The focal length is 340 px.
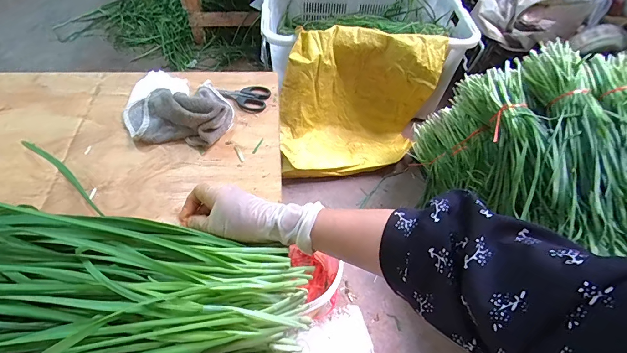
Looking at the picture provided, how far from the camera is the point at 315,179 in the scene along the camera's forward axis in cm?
114.1

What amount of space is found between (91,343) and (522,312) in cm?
30.9

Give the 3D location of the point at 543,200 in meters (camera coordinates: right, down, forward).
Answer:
(0.468, 0.049, 0.697)

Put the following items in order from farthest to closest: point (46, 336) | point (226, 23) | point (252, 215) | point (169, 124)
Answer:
point (226, 23), point (169, 124), point (252, 215), point (46, 336)

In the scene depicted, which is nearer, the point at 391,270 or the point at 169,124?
the point at 391,270

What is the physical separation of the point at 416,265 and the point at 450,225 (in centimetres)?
4.6

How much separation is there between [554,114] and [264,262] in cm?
75.4

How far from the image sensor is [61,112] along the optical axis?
55.3 centimetres

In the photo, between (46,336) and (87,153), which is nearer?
(46,336)

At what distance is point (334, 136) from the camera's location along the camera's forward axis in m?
1.182

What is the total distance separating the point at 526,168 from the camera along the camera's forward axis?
28.71 inches

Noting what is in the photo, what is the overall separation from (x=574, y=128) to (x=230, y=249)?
2.497 feet

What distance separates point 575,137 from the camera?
71.5 centimetres

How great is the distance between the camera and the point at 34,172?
47.8 cm

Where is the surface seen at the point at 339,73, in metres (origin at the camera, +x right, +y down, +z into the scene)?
(0.082, -0.329, 1.090)

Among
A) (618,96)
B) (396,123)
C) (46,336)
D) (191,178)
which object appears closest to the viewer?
(46,336)

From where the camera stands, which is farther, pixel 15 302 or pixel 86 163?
pixel 86 163

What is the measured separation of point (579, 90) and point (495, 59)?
58.7 cm

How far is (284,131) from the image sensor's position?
3.504ft

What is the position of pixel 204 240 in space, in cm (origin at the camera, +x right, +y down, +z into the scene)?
(-11.8, 6.9, 36.9)

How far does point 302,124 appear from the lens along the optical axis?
1.100 meters

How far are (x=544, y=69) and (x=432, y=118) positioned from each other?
303 millimetres

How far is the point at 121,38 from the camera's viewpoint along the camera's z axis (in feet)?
5.270
